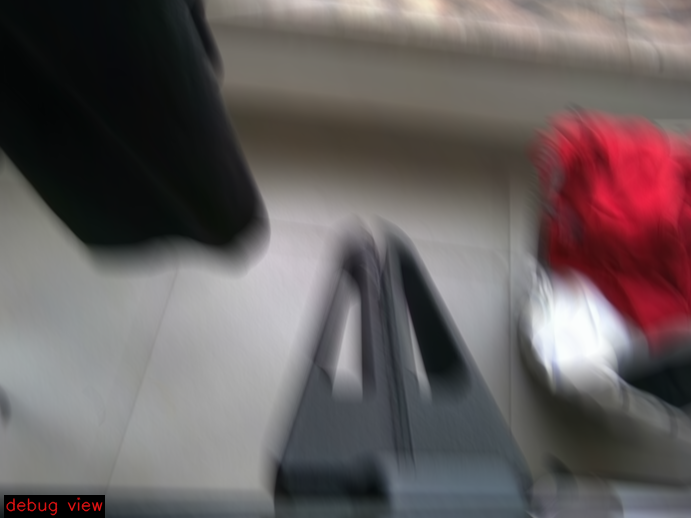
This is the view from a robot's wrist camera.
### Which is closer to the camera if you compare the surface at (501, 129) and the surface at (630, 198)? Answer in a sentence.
The nearer to the camera, of the surface at (501, 129) and the surface at (630, 198), is the surface at (630, 198).

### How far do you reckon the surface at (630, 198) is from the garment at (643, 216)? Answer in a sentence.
The direct distance between the surface at (630, 198) and the garment at (643, 216) works out to 2.4 cm.

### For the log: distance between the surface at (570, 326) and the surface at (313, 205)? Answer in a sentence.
The surface at (313, 205) lies at a distance from the surface at (570, 326) of about 54.5 cm.

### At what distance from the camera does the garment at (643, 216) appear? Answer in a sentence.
Seen from the camera, the garment at (643, 216) lies at a depth of 42.4 cm.

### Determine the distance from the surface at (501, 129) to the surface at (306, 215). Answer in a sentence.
Between the surface at (501, 129) and the surface at (306, 215), the distance is 39.8 cm.

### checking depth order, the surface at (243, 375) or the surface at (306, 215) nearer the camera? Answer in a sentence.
Between the surface at (243, 375) and the surface at (306, 215), the lens is nearest to the surface at (243, 375).

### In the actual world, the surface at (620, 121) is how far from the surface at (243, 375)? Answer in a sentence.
The distance separating the surface at (620, 121) and the surface at (243, 375) is roughly 77.6 cm.

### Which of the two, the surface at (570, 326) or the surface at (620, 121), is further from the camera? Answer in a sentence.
Of the surface at (570, 326) and the surface at (620, 121), the one farther from the camera is the surface at (620, 121).

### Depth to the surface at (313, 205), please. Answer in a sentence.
The surface at (313, 205) has a depth from the camera of 89.3 cm.

